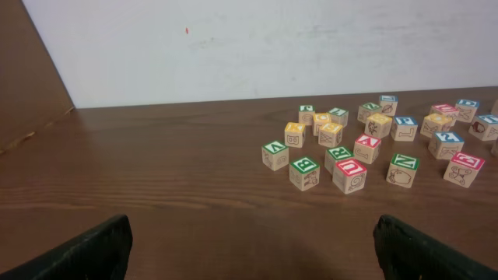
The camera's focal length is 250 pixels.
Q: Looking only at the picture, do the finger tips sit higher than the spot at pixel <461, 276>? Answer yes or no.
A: Yes.
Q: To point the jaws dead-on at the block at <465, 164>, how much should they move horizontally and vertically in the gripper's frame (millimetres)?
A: It's 265 mm right and 90 mm down in the gripper's frame.
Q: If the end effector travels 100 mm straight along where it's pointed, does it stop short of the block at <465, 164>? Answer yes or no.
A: yes
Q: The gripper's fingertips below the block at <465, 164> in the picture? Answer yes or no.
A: Yes.
